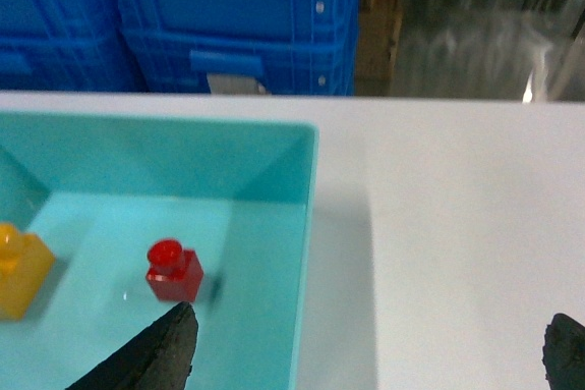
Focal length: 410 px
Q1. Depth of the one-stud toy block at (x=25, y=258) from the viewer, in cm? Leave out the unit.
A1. 32.8

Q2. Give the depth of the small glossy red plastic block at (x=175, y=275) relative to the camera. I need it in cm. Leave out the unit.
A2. 31.5

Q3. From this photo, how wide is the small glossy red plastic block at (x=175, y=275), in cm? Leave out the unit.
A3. 4.4

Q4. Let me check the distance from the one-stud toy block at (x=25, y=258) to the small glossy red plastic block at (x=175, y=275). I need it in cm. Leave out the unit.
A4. 12.7

